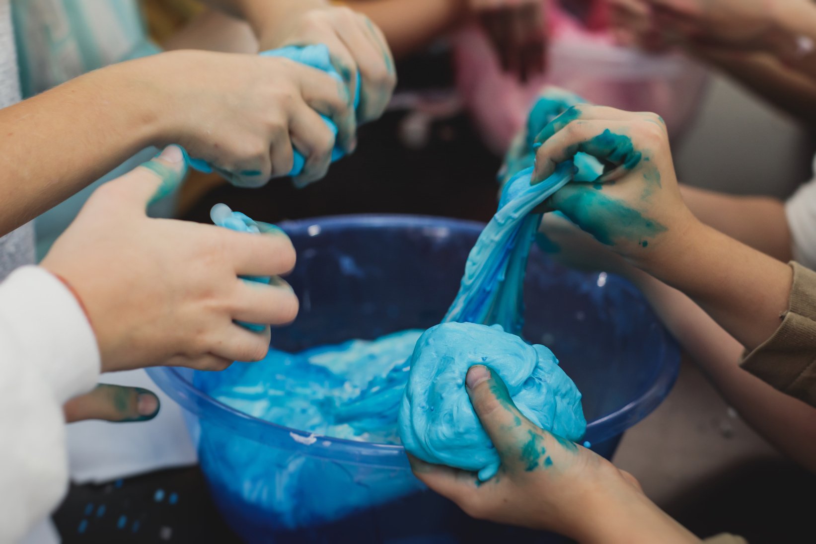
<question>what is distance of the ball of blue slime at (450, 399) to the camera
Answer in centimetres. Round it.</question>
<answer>50cm</answer>
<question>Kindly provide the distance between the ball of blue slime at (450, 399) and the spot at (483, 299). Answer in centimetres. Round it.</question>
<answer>11cm</answer>
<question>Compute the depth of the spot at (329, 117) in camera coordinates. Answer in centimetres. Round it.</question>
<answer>62cm</answer>
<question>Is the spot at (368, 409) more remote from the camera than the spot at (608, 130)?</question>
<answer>yes</answer>
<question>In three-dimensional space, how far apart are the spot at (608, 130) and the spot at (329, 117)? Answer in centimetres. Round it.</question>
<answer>19cm</answer>
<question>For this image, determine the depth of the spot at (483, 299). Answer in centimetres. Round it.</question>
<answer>59cm</answer>
